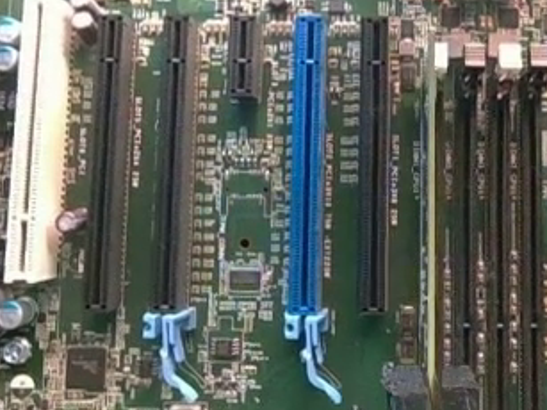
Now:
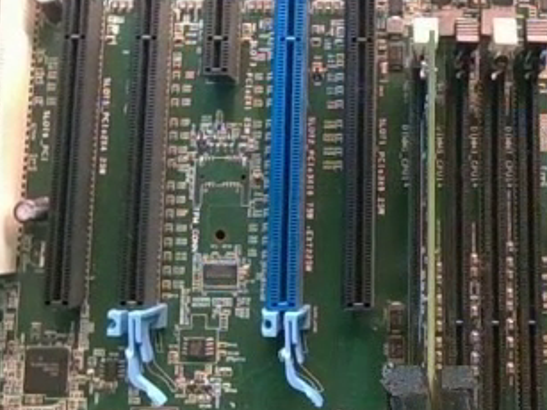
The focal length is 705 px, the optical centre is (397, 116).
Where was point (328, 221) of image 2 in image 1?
[345, 231]
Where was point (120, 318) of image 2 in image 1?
[154, 321]
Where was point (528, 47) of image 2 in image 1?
[532, 70]
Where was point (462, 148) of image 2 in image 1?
[469, 163]
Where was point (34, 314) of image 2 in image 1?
[75, 316]
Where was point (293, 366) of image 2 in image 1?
[313, 366]
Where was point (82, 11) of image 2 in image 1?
[116, 36]
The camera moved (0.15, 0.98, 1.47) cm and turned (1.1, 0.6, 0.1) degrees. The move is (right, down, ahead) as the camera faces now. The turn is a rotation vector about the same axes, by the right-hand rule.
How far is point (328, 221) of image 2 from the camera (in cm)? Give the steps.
Match in image 1: (345, 231)
Lens distortion: small
With the camera's turn undone = (345, 231) rotated by (-1.1, -0.6, -0.1) degrees = (338, 245)
Shift in y = 245 - 221 = 24 px
Pixels from centre = 245 - 116 = 129 px
Depth = (focal length * move down - pixels from centre * move ahead) / shift = (705 * 0.98 - 129 * 1.47) / 24 = (690.9 - 189.63) / 24 = 501.27 / 24 = 20.9 cm
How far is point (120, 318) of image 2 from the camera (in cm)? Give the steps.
Match in image 1: (154, 321)
Lens distortion: small
With the camera's turn undone = (154, 321) rotated by (-1.1, -0.6, -0.1) degrees = (145, 337)
Shift in x = 145 - 120 = 25 px
Pixels from centre = 145 - 397 = -252 px
Depth = (focal length * move right - pixels from centre * move ahead) / shift = (705 * 0.15 - (-252) * 1.47) / 25 = (105.75 - (-370.44)) / 25 = 476.19 / 25 = 19.0 cm
